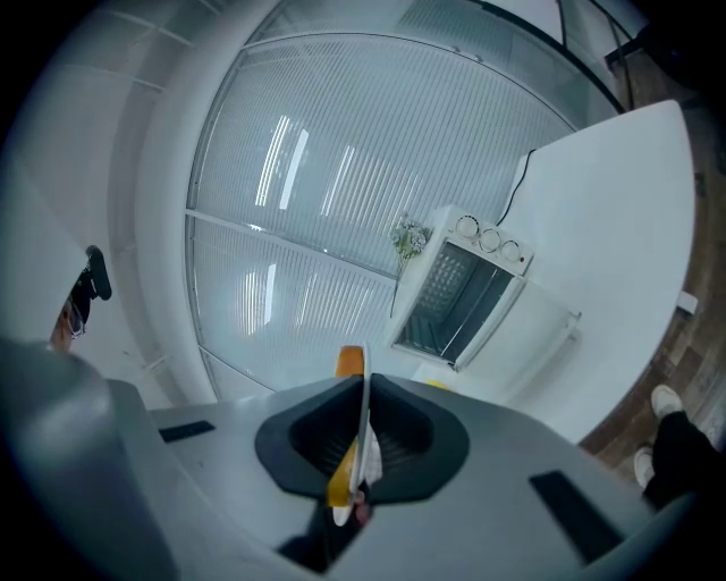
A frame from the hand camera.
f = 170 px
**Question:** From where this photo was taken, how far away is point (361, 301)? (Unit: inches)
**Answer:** 29.5 inches

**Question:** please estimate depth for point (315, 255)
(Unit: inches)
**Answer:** 27.5 inches

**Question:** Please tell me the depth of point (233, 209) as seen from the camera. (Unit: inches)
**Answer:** 27.3 inches

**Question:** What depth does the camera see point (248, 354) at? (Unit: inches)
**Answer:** 39.9 inches

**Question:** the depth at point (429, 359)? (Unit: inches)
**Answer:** 19.1 inches

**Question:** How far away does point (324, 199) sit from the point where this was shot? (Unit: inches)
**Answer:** 24.7 inches

